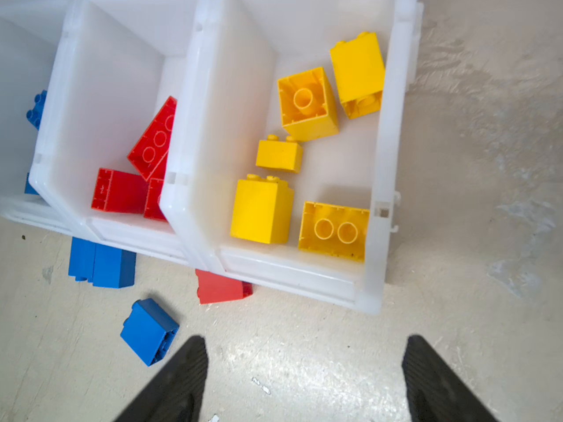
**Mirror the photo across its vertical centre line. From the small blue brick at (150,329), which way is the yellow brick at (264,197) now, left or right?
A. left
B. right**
A

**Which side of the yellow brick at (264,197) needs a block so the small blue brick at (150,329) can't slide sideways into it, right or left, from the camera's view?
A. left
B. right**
A

